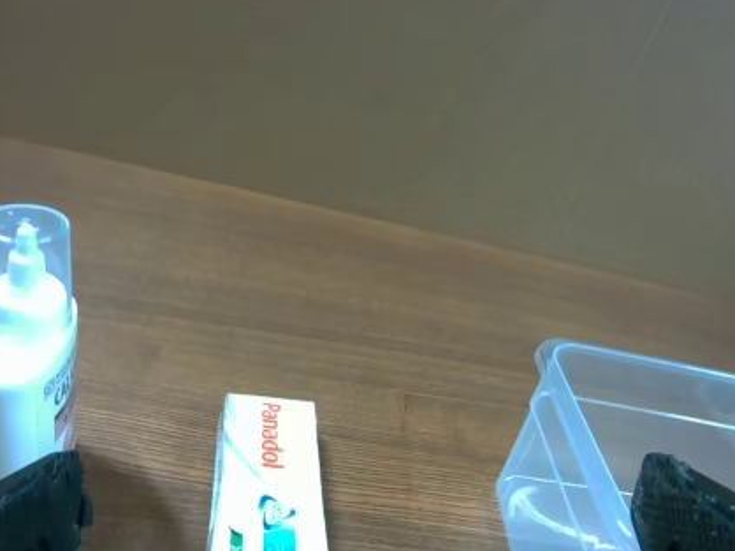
Prompt: relative position of the white box near x=266, y=548 wrt fingertips in gripper coords
(in inches)
Response: left by 1.6, down by 5.2, forward by 3.6

Prompt: what's the side-to-side gap from the fingers to the bottle
(in inches)
Response: left by 4.7

Prompt: What's the camera's distance to the bottle? (in inches) Digits only.
Response: 7.8

